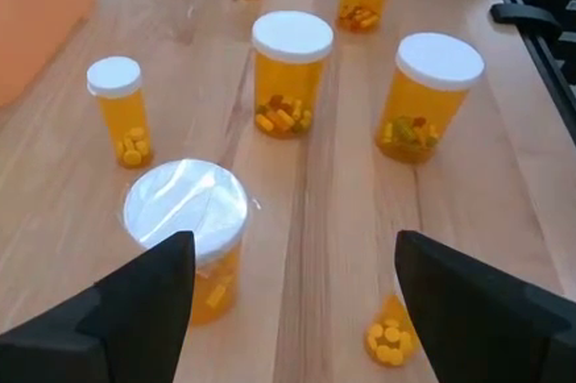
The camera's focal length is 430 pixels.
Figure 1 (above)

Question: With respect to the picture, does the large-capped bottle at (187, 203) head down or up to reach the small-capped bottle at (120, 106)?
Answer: Up

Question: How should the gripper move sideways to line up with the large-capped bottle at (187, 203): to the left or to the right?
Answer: Left

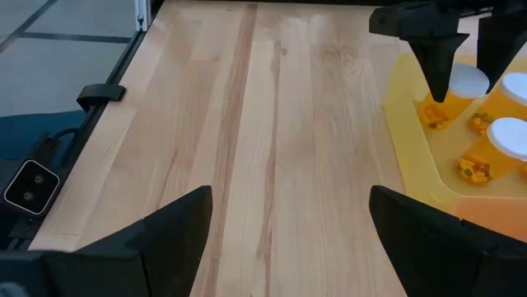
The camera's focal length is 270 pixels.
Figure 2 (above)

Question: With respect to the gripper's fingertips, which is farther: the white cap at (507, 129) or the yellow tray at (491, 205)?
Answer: The white cap

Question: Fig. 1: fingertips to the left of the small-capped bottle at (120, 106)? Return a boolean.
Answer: False

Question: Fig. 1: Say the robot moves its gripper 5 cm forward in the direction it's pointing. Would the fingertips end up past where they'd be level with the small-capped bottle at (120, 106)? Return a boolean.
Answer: False

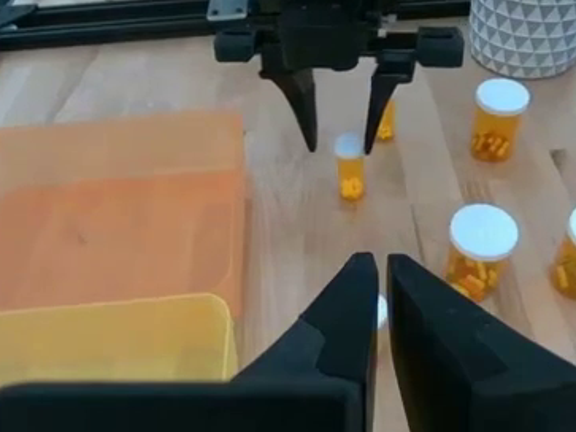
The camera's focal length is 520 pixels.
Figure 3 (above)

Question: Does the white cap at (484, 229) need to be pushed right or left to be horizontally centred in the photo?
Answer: Left

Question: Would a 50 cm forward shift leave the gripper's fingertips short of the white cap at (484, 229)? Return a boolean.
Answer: False

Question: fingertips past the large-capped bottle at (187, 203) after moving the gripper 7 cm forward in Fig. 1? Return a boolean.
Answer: True

